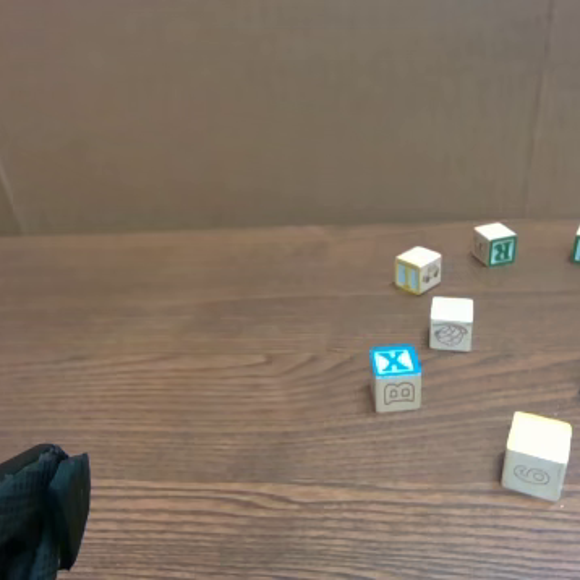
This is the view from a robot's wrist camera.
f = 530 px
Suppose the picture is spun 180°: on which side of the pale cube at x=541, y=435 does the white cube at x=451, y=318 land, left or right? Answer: Right
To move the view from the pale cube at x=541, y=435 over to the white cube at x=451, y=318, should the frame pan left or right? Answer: Left
